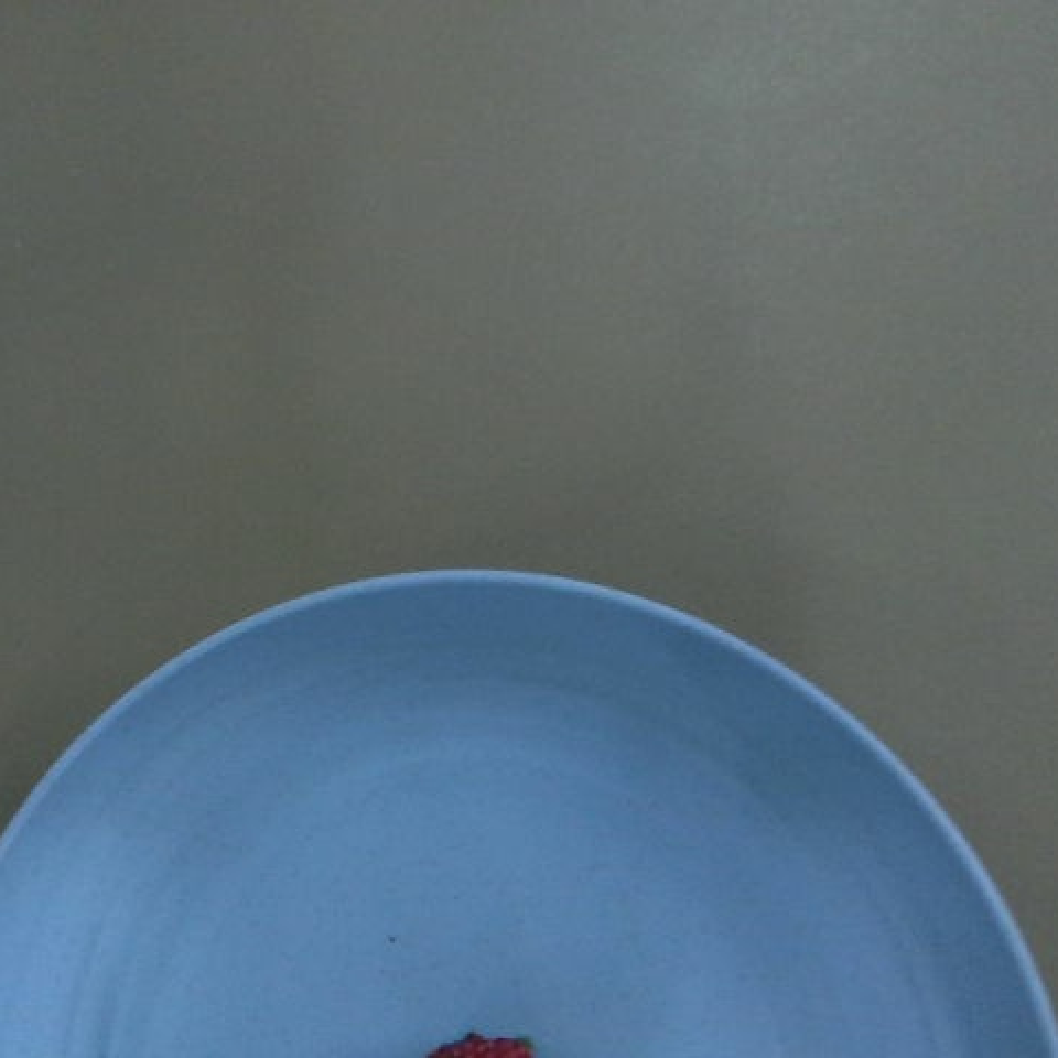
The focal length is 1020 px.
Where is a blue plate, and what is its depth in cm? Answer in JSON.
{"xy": [422, 810], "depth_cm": 22.3}
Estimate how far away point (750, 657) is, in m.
0.197
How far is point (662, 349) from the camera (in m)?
0.241
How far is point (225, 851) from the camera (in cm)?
22.2
